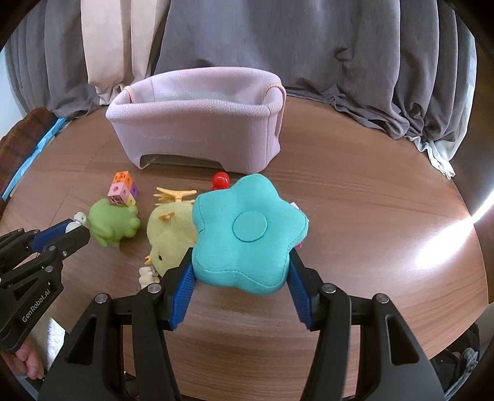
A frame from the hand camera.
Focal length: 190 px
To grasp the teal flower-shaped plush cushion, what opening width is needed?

Somewhere near 2.6 inches.

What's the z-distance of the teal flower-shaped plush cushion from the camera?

Close to 4.3 inches.

